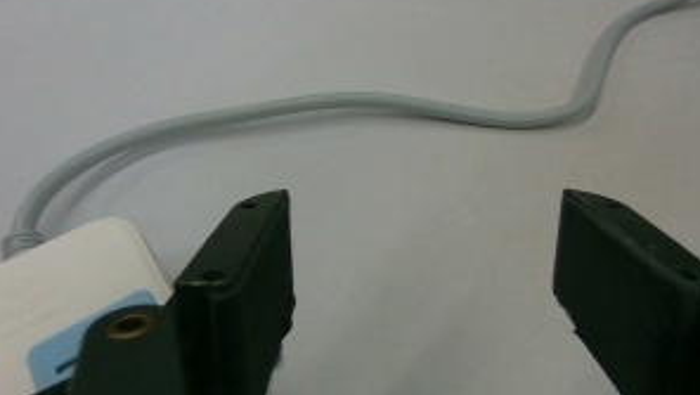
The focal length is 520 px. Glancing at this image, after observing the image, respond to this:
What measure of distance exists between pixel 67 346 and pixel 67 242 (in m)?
0.036

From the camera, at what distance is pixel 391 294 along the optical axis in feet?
0.615

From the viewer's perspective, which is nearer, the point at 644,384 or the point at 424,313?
the point at 644,384

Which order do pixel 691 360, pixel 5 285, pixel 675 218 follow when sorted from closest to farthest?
pixel 691 360, pixel 5 285, pixel 675 218

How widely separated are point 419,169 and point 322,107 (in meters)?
0.055

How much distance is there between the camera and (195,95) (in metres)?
0.249

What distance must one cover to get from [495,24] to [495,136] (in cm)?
8.9

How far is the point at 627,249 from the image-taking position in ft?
0.254

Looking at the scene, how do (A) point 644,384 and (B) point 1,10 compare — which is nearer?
(A) point 644,384

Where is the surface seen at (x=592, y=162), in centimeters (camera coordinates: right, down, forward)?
(11.1, -1.6, 22.6)

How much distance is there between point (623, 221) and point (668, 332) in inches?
0.84

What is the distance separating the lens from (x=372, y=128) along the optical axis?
237 mm

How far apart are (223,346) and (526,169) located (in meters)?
0.182

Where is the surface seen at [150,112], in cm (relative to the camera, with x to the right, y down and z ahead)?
(-9.2, -3.9, 24.2)

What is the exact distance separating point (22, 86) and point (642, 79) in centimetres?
31.1

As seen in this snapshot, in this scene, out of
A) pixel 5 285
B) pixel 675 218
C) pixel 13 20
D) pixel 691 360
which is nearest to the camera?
pixel 691 360

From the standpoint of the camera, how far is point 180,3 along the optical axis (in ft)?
0.965

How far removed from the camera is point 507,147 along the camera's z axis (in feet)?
0.758

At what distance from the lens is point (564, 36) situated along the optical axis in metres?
0.282

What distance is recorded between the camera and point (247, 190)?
0.706 feet

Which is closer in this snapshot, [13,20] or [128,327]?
[128,327]

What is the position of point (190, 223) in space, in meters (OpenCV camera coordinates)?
(-0.062, 0.010, 0.206)

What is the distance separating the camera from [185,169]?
22.2cm
